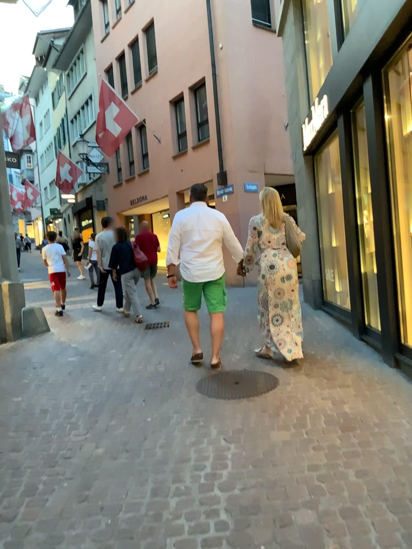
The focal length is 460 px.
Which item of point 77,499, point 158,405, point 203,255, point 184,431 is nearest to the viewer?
point 77,499

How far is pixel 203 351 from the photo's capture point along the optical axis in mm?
4551

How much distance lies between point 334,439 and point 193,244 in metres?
2.18

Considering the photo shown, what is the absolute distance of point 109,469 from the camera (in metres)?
2.65

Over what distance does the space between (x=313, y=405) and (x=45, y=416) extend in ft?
6.64

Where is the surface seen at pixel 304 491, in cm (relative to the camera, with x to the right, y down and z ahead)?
(48, 108, 222)

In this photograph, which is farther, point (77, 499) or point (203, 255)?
point (203, 255)

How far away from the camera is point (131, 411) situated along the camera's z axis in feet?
11.5

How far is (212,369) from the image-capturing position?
4406 mm

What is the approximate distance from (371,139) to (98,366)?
11.3 ft

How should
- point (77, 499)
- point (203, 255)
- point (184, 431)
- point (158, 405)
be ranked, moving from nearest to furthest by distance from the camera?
point (77, 499) < point (184, 431) < point (158, 405) < point (203, 255)

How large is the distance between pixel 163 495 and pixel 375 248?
8.82ft

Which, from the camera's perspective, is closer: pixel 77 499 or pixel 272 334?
pixel 77 499

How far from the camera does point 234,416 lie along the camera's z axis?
127 inches

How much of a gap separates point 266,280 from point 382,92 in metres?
1.90

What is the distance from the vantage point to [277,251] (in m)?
4.31

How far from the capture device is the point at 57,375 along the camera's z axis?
14.9 ft

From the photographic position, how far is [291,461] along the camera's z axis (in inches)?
99.3

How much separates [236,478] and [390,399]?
1.43m

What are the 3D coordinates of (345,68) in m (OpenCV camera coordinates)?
(1.26, -1.79, 4.10)

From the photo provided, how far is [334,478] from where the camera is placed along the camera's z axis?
231cm

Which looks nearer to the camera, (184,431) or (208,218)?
(184,431)

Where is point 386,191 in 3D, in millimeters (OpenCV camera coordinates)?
(1530, -656, 3867)
